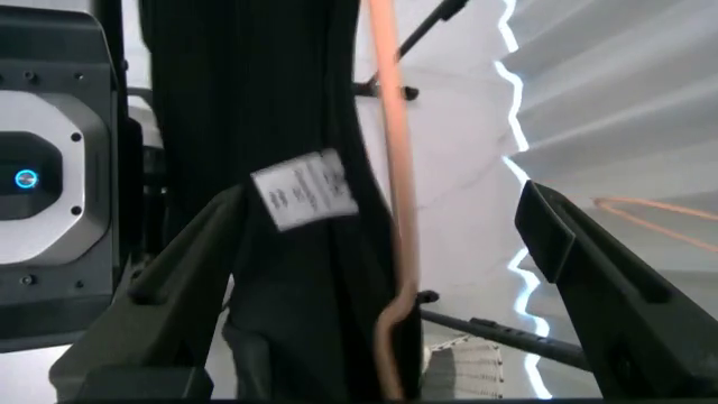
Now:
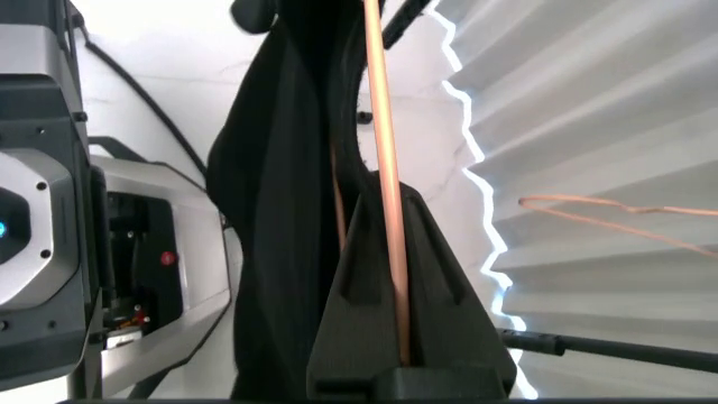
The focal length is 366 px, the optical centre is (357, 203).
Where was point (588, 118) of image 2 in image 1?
[657, 117]
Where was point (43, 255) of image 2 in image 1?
[73, 211]
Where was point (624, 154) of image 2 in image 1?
[694, 161]
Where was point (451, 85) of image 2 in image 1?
[503, 66]
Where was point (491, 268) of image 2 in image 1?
[519, 265]
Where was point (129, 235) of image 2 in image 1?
[163, 190]
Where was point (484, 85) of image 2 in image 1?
[539, 70]
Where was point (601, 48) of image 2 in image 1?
[688, 38]
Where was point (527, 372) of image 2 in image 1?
[545, 373]
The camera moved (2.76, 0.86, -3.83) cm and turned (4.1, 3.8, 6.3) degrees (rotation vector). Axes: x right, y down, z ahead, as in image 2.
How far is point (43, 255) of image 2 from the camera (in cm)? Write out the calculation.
In image 1: (73, 211)
Lens distortion: small
With the camera's turn undone = (73, 211) rotated by (-4.1, -3.8, -6.3) degrees = (34, 273)
Parallax in y = 273 − 255 = 18 px
Pixels from centre = 273 − 203 = 70 px
Depth = (focal length × move down − pixels from centre × move ahead) / parallax = (366 × 0.86 − 70 × (-3.83)) / 18 = (314.76 − (-268.1)) / 18 = 582.86 / 18 = 32.4 cm
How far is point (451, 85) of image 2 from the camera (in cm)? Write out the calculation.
In image 1: (503, 66)
Lens distortion: small
With the camera's turn undone = (503, 66) rotated by (-4.1, -3.8, -6.3) degrees = (459, 85)
Parallax in x = 459 − 451 = 8 px, too small to triangulate
Depth by eye ≈ 156.0 cm
